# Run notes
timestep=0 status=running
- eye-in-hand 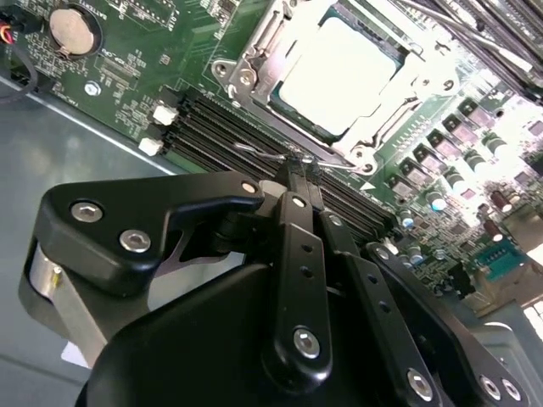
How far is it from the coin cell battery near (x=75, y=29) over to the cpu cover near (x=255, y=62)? about 8.4 centimetres
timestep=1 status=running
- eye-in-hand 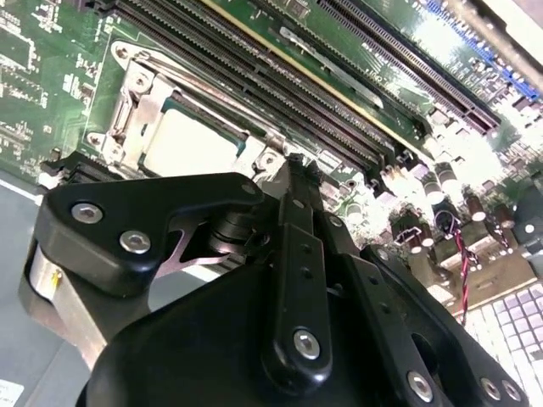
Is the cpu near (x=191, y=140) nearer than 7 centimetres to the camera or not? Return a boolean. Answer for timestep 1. false
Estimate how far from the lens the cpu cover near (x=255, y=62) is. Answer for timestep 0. about 15.5 centimetres
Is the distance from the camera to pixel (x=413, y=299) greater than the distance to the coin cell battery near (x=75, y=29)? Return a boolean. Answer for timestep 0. false
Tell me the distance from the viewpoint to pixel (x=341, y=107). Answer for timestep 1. about 14.6 centimetres
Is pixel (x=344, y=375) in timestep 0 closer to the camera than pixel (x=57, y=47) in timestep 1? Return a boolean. true
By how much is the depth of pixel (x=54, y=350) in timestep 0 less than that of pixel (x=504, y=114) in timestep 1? 3.9 centimetres
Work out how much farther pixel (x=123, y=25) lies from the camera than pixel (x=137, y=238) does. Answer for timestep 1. about 6.6 centimetres
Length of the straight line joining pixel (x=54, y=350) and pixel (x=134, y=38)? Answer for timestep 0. about 13.6 centimetres
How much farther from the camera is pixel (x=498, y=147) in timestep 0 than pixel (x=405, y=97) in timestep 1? 2.4 centimetres
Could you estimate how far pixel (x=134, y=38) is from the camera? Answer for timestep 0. about 15.8 centimetres
